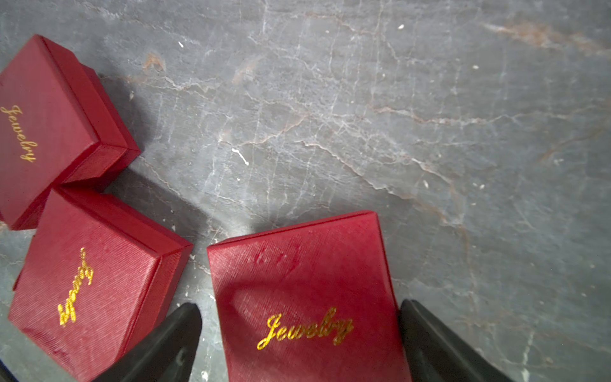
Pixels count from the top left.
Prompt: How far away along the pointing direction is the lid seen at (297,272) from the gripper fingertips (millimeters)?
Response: The lid seen at (297,272) is 8mm ahead.

